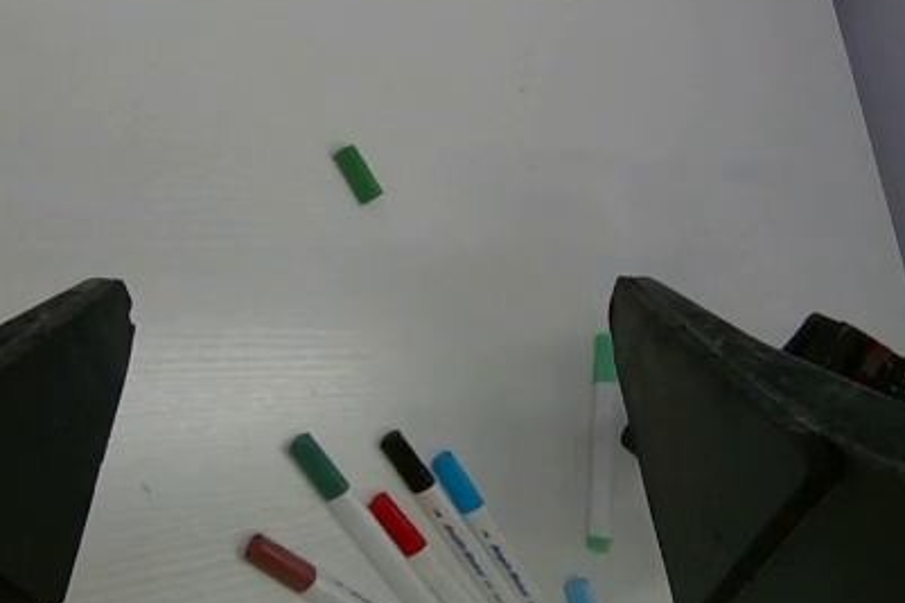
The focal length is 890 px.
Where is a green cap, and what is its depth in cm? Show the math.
Pixel: (303, 448)
Endpoints: (295, 438), (339, 495)
Size in pixels = √((339 − 295)² + (495 − 438)²) = 72 px
True size ≈ 3.2 cm
Distance from the camera = focal length × true size / size in pixels = 890 × 3.2 / 72 = 39.6 cm
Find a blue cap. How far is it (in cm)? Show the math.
Pixel: (454, 477)
Endpoints: (439, 454), (474, 510)
Size in pixels = √((474 − 439)² + (510 − 454)²) = 66 px
True size ≈ 3.2 cm
Distance from the camera = focal length × true size / size in pixels = 890 × 3.2 / 66 = 43.2 cm
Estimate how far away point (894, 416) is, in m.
0.085
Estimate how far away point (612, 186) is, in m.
0.575
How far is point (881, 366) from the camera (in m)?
0.365
